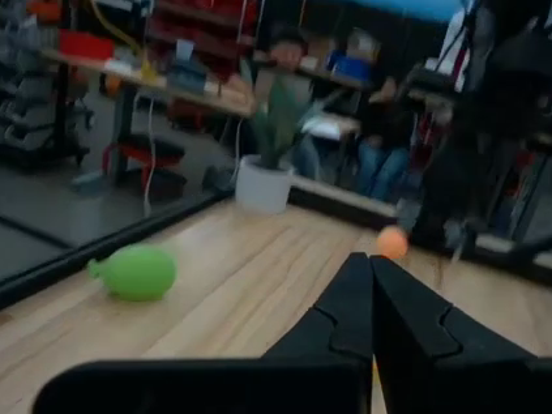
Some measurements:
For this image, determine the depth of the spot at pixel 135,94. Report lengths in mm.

2911 mm

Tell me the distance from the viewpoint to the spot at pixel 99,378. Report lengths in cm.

3.7 cm

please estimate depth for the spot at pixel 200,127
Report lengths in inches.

150.0 in

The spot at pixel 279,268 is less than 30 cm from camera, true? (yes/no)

no

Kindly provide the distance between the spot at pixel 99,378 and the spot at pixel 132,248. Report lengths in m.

0.449 m

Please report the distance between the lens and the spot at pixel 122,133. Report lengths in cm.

295.0 cm

